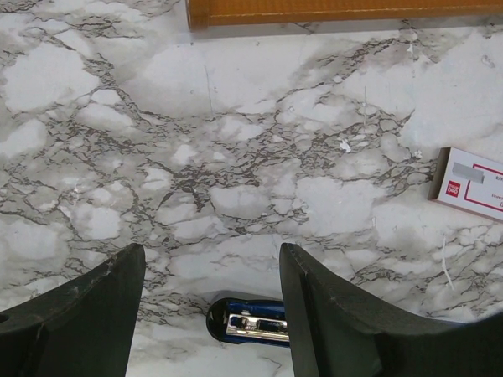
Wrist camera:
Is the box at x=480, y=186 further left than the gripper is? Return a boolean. False
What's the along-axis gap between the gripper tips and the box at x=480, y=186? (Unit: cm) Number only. 9.1
